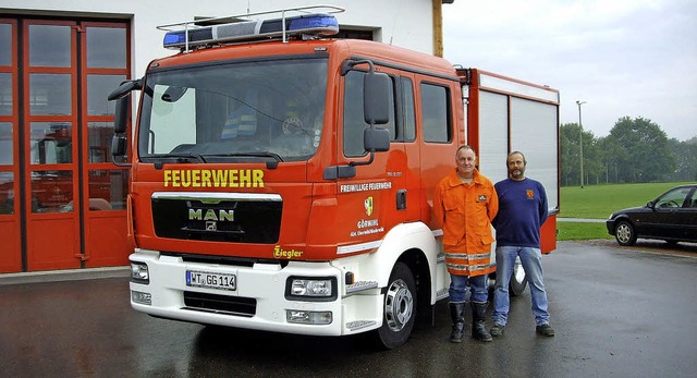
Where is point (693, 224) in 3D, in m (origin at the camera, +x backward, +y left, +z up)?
(-13.80, -7.12, -0.74)

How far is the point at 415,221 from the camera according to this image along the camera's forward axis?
235 inches

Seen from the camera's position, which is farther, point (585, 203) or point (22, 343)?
point (585, 203)

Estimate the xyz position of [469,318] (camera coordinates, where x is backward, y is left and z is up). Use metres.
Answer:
(-7.20, -1.31, -1.40)

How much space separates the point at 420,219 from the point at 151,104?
2.57 meters

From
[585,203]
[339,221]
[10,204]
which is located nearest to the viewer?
[339,221]

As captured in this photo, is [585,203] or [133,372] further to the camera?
[585,203]

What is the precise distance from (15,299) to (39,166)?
8.01 feet

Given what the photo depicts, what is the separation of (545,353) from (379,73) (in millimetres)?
2820

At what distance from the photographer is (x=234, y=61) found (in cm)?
540

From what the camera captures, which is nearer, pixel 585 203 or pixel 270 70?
pixel 270 70

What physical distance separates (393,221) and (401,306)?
0.76 m

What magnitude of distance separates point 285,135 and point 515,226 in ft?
8.43

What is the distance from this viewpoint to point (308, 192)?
4.86 m

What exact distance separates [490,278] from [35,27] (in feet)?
25.0

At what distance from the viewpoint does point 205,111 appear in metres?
5.40

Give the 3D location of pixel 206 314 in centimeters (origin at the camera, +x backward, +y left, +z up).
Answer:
(-521, 111, -98)

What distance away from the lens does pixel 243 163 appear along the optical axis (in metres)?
5.06

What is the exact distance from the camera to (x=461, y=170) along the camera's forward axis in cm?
602

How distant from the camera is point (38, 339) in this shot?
645 centimetres

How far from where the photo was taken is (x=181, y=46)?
602 centimetres

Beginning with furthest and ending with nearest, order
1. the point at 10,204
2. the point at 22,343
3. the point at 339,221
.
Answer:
the point at 10,204 → the point at 22,343 → the point at 339,221

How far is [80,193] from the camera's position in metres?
10.2
